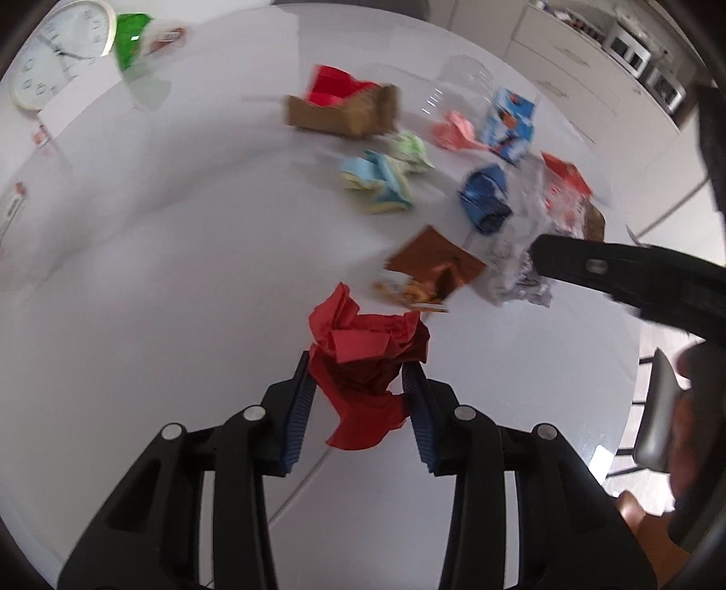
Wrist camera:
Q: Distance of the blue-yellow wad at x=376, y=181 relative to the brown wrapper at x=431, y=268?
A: About 6.8 cm.
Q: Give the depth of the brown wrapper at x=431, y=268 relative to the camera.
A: 16.6 cm.
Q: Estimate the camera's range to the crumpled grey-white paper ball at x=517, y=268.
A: The crumpled grey-white paper ball at x=517, y=268 sits about 15.1 cm away.
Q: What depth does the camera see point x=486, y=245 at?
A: Approximately 19.2 cm.
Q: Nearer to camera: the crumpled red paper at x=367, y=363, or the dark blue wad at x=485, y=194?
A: The crumpled red paper sits closer.
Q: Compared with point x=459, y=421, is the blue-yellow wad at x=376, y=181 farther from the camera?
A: yes
